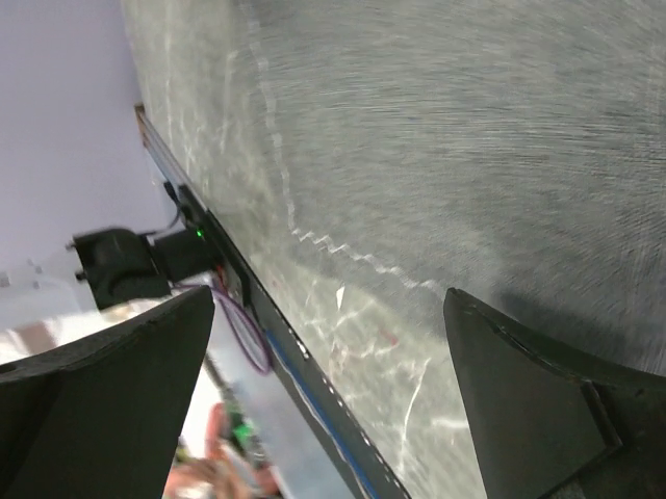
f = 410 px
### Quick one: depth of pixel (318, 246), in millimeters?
281 millimeters

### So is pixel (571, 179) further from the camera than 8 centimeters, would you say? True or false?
true

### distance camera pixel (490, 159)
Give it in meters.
0.143 meters

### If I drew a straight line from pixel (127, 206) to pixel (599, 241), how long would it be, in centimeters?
79.2 centimeters

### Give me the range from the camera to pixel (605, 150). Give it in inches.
4.4 inches

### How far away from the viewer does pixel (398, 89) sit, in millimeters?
167 millimeters

